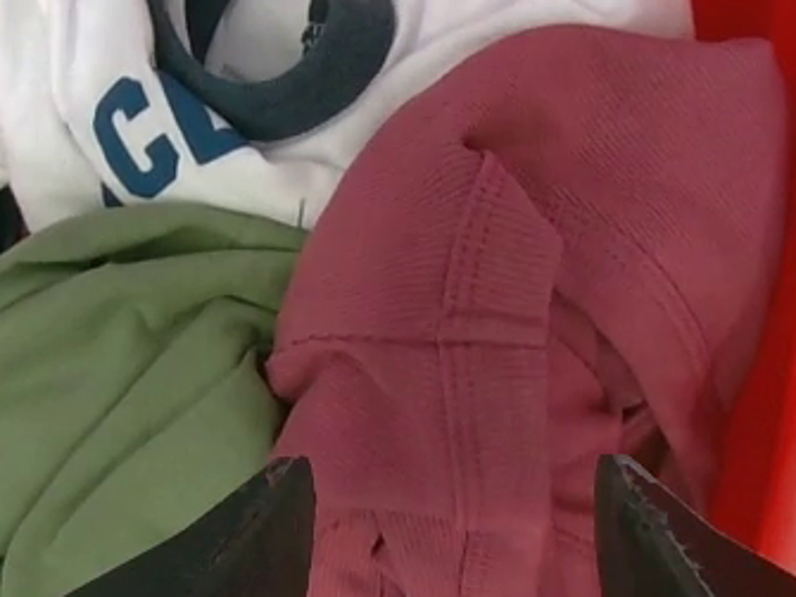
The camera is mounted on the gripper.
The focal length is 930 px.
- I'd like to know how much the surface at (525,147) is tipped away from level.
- 32 deg.
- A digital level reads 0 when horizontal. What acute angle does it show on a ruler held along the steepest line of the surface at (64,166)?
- 21 deg.
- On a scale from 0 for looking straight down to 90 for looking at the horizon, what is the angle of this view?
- 15 deg.
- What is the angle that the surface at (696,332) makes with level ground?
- 33 deg.
